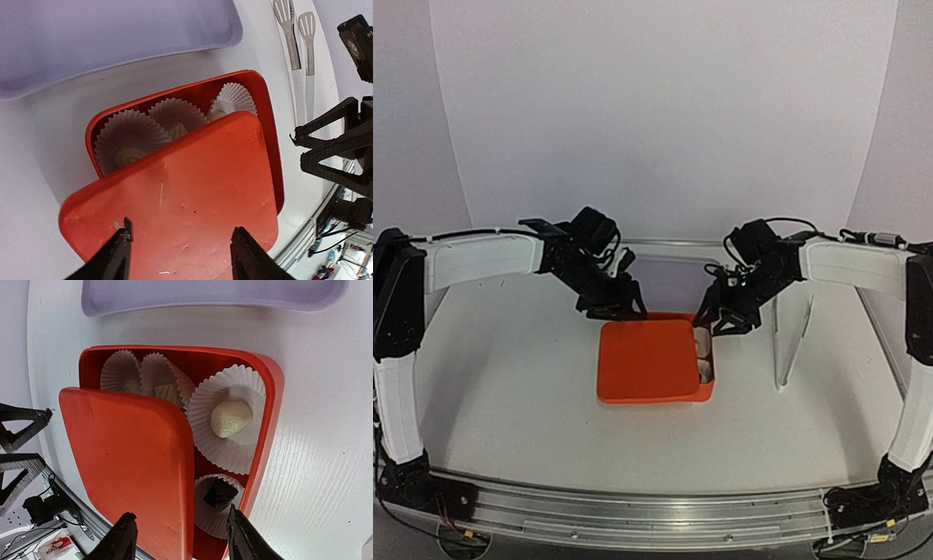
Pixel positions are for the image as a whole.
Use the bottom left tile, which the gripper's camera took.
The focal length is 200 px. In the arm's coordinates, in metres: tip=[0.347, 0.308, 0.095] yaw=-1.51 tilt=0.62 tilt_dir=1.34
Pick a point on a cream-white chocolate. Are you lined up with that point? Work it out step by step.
Cream-white chocolate: pixel (230, 419)
Going straight down, the gripper lands at: (239, 457)
Offset right in the image ~ -0.009 m
Offset up in the image ~ 0.032 m
Image right, in the arm's axes = (cos(yaw), sin(yaw)) = (cos(-1.51), sin(-1.51)) = (0.061, -0.998)
Image up, in the arm's axes = (-sin(yaw), cos(yaw)) = (0.998, 0.061)
Move = offset right * image right + offset up * image up = -0.009 * (0.061, -0.998) + 0.032 * (0.998, 0.061) = (0.031, 0.011) m
Target = tip + move = (0.347, 0.308) + (0.031, 0.011) = (0.378, 0.319) m
Length of the move = sqrt(0.031**2 + 0.011**2) = 0.033 m
Lined up (within 0.02 m)? 0.033 >= 0.02, so no
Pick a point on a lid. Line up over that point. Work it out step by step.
Lid: pixel (128, 466)
Going straight down, the gripper lands at: (239, 457)
Offset right in the image ~ -0.070 m
Offset up in the image ~ -0.003 m
Image right, in the arm's axes = (cos(yaw), sin(yaw)) = (cos(-1.51), sin(-1.51)) = (0.061, -0.998)
Image up, in the arm's axes = (-sin(yaw), cos(yaw)) = (0.998, 0.061)
Move = offset right * image right + offset up * image up = -0.070 * (0.061, -0.998) + (-0.003) * (0.998, 0.061) = (-0.007, 0.070) m
Target = tip + move = (0.347, 0.308) + (-0.007, 0.070) = (0.340, 0.378) m
Length of the move = sqrt((-0.007)**2 + 0.070**2) = 0.070 m
Lined up already (within 0.02 m)? 0.070 >= 0.02, so no
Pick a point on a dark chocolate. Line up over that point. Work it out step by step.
Dark chocolate: pixel (219, 494)
Going straight down, the gripper lands at: (239, 457)
Offset right in the image ~ -0.015 m
Offset up in the image ~ -0.045 m
Image right, in the arm's axes = (cos(yaw), sin(yaw)) = (cos(-1.51), sin(-1.51)) = (0.061, -0.998)
Image up, in the arm's axes = (-sin(yaw), cos(yaw)) = (0.998, 0.061)
Move = offset right * image right + offset up * image up = -0.015 * (0.061, -0.998) + (-0.045) * (0.998, 0.061) = (-0.046, 0.012) m
Target = tip + move = (0.347, 0.308) + (-0.046, 0.012) = (0.301, 0.320) m
Length of the move = sqrt((-0.046)**2 + 0.012**2) = 0.048 m
Lined up already (within 0.02 m)? 0.048 >= 0.02, so no
